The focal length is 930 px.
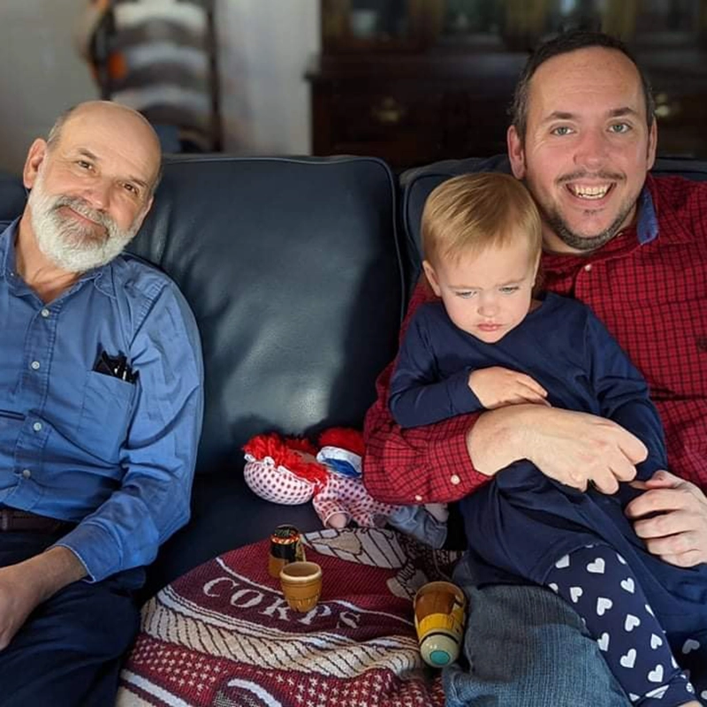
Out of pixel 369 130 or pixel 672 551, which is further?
pixel 369 130

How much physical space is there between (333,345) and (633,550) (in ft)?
2.32

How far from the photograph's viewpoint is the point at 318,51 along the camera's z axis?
4133mm

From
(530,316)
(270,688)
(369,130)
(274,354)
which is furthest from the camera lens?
(369,130)

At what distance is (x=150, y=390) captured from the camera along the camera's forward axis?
158cm

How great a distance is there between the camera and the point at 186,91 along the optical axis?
13.6 ft

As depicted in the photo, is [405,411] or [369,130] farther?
[369,130]

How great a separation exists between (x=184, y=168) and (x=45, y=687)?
1017 millimetres

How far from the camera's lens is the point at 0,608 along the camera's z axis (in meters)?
1.25

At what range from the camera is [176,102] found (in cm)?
411

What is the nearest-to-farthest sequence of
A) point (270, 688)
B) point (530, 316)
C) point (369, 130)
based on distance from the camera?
point (270, 688), point (530, 316), point (369, 130)

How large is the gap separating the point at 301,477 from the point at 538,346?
19.6 inches

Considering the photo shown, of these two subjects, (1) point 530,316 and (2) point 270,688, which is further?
(1) point 530,316

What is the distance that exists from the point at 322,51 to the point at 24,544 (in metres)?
2.92

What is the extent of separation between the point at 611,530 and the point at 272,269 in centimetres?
81

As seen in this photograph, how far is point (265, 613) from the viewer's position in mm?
1402

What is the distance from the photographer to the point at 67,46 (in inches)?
172

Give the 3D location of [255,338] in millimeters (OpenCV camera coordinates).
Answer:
(-187, -28, 1787)

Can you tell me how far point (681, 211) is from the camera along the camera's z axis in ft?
5.32

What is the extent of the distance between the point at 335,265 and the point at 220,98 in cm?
284

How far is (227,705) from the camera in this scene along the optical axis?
1.23m

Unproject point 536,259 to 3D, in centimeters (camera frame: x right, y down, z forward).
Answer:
(28, -14, 142)

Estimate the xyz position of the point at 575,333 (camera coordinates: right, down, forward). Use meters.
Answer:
(0.35, -0.03, 1.46)
